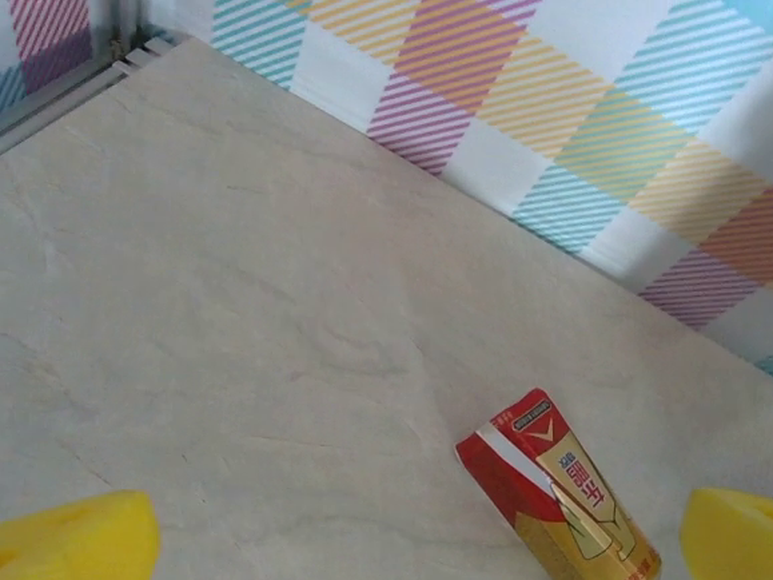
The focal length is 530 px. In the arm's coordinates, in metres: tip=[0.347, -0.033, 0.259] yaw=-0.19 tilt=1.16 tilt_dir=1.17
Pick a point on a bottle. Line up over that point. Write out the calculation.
Bottle: pixel (569, 505)
Where the gripper would land: below the image
Gap right in the image ≈ 0.183 m
Gap up in the image ≈ 0.076 m
Image right, in the arm's axes = (cos(yaw), sin(yaw)) = (cos(-0.19), sin(-0.19)) = (0.982, -0.189)
Image up, in the arm's axes = (-sin(yaw), cos(yaw)) = (0.189, 0.982)
Move = gap right · image right + gap up · image up = 0.183 · (0.982, -0.189) + 0.076 · (0.189, 0.982) = (0.194, 0.040) m
Target = tip + move = (0.347, -0.033) + (0.194, 0.040) = (0.541, 0.007) m
Distance to move = √(0.194² + 0.040²) = 0.198 m
Lined up already (within 0.02 m)? 0.198 ≥ 0.02, so no
